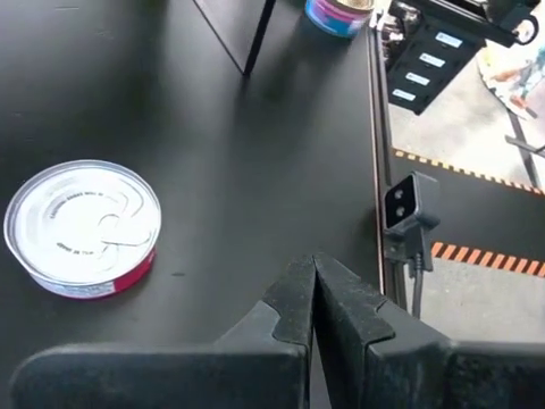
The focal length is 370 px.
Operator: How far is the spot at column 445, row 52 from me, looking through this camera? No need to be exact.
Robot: I'd say 25 in.
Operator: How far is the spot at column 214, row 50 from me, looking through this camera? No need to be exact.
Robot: I'd say 15 in.
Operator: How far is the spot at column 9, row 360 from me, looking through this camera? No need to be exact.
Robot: I'd say 8 in.
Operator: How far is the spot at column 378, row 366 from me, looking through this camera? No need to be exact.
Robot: I'd say 2 in.
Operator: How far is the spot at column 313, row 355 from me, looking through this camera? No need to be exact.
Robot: I'd say 10 in.
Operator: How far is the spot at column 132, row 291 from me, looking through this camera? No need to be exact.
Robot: I'd say 10 in.
